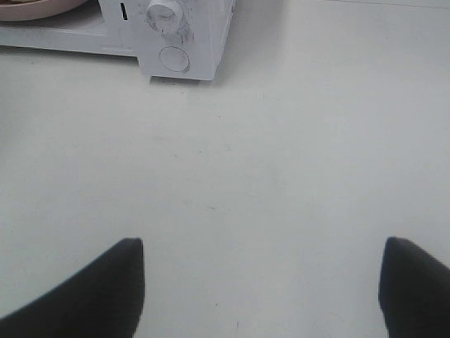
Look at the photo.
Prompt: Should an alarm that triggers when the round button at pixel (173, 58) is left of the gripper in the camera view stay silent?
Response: no

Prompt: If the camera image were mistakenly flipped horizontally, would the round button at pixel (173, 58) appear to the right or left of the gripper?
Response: right

